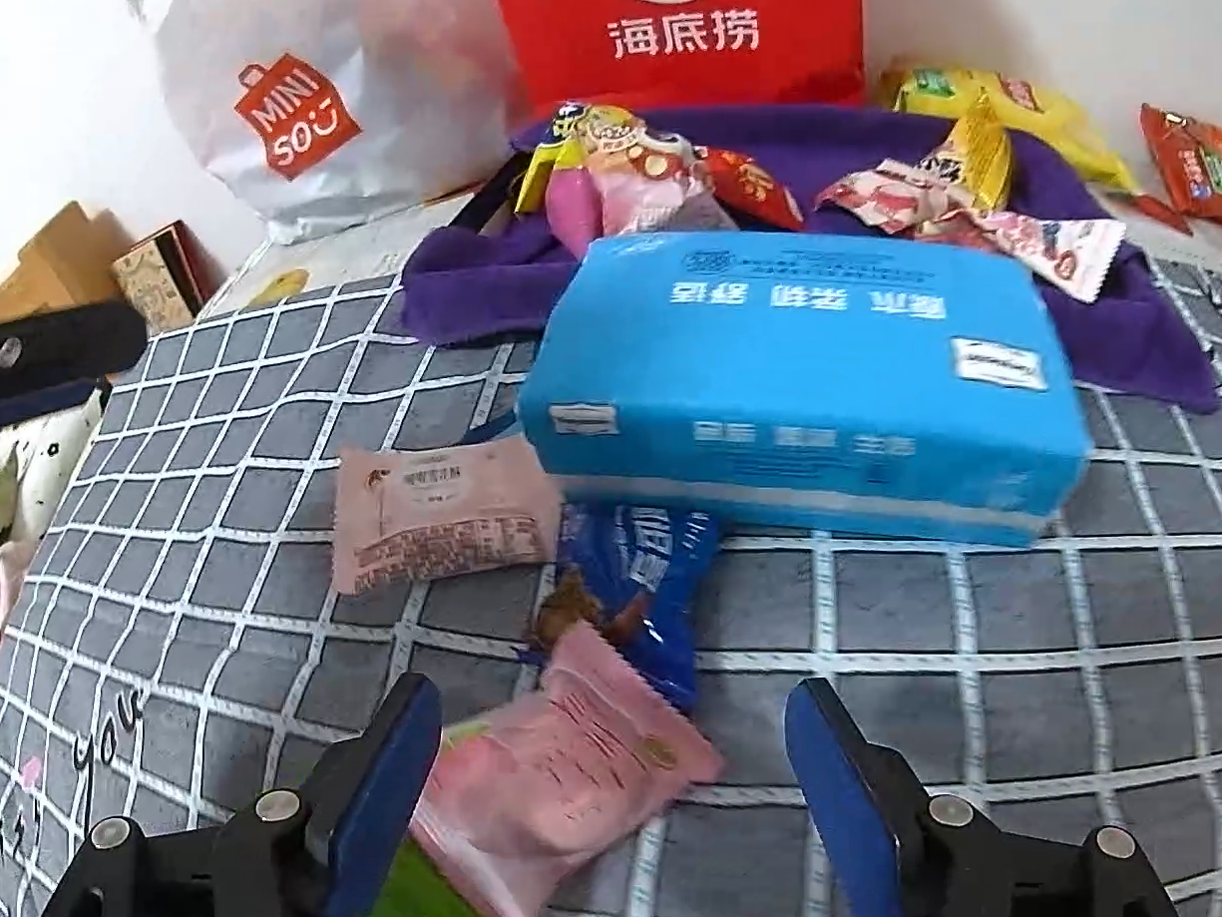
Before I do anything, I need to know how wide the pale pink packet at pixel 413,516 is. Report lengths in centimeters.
4.3
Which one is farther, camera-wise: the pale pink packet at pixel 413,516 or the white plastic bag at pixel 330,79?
white plastic bag
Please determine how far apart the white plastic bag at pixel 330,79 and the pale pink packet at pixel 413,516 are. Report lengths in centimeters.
33.7
